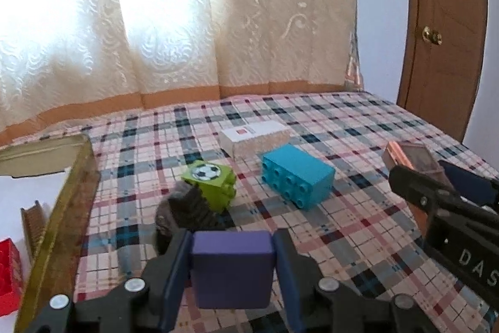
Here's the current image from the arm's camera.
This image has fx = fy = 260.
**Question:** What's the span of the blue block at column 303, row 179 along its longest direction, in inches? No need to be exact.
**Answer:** 3 inches

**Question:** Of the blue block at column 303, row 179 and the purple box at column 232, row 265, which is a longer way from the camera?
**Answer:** the blue block

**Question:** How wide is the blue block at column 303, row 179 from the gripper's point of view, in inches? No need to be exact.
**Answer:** 2 inches

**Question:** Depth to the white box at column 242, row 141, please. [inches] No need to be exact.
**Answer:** 12 inches

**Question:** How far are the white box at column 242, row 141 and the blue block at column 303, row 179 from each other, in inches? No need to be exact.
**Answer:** 4 inches

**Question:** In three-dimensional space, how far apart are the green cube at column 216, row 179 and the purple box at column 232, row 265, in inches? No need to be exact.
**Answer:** 5 inches

